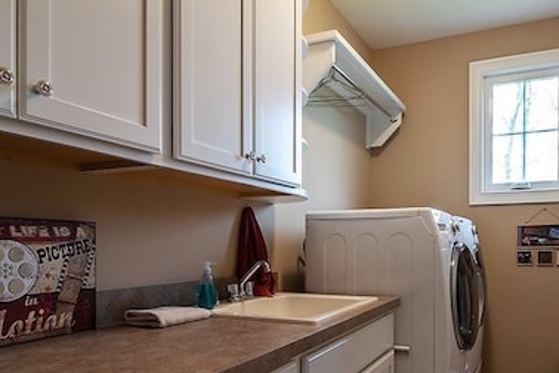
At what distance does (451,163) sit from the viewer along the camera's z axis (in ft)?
11.0

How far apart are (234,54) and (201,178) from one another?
1.40 ft

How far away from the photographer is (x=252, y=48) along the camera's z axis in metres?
1.65

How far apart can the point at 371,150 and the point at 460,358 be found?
1.97 meters

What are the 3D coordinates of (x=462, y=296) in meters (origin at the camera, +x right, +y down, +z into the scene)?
(0.97, 0.58, 2.22)

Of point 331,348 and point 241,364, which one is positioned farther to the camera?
point 331,348

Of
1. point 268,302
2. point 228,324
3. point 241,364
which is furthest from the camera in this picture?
point 268,302

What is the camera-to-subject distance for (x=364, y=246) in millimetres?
2141

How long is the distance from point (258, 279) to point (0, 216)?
3.55ft

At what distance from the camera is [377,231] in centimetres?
212

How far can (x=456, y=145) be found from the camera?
11.0 feet

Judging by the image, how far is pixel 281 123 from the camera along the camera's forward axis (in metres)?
1.81

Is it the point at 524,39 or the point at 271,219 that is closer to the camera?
the point at 271,219

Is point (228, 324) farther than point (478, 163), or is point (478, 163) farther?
point (478, 163)

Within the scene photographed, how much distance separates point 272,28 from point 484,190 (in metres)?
2.21

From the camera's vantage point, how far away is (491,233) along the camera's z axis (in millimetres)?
3147

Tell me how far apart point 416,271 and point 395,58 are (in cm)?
225

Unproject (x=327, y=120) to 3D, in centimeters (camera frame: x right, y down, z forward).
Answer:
(33, -42, 298)

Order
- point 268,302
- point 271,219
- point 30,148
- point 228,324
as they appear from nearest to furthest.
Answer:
1. point 30,148
2. point 228,324
3. point 268,302
4. point 271,219

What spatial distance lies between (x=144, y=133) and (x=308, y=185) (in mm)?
1548

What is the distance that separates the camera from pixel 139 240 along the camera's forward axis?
60.8 inches

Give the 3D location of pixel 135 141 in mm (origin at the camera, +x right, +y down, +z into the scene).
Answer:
(-357, -108, 1189)

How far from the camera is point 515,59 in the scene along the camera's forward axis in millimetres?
3197
